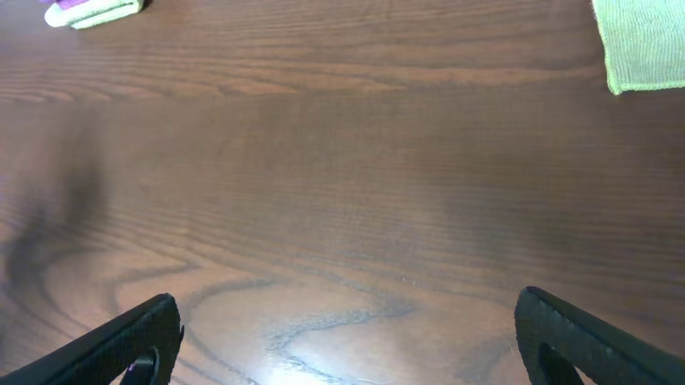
Q1. Of point <230, 156> and point <493, 145>, which sits deeper in the scene? Use a full sentence.
A1. Between point <230, 156> and point <493, 145>, the one lying at greater depth is point <230, 156>.

Q2. Need depth of point <456, 352> from the camera. Give it in centimeters. Use a full sentence.
A2. From the look of it, point <456, 352> is 22.5 centimetres from the camera.

Q3. Range to point <25, 99> (centimeters)? Use a full sentence.
A3. From the look of it, point <25, 99> is 49.8 centimetres from the camera.

Q4. Where along the depth axis is point <174, 78>, counting from the camera (centimeters)? Use a full sentence.
A4. Measured from the camera, point <174, 78> is 40.7 centimetres away.

